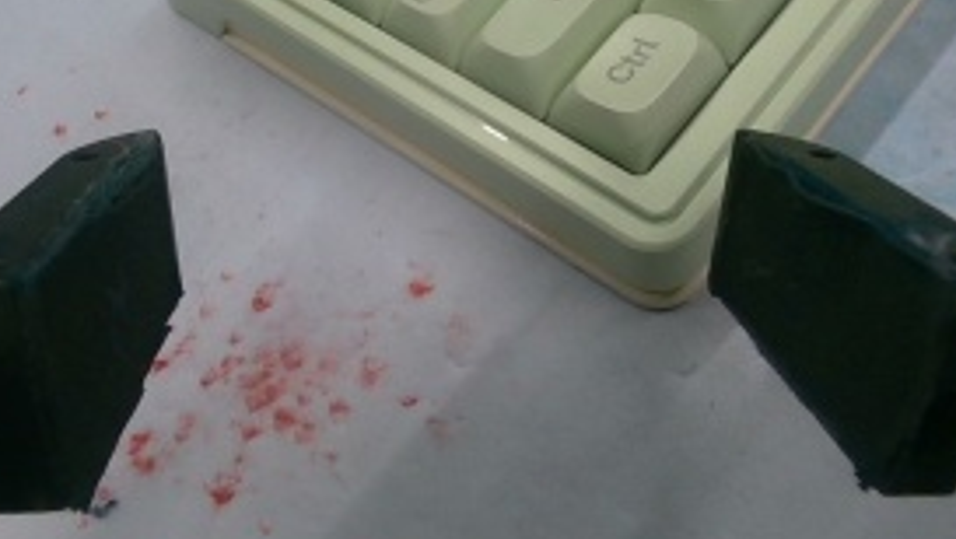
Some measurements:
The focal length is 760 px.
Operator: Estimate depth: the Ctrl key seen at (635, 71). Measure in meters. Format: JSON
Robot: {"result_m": 0.112}
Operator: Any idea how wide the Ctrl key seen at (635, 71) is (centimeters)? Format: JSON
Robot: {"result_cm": 2.2}
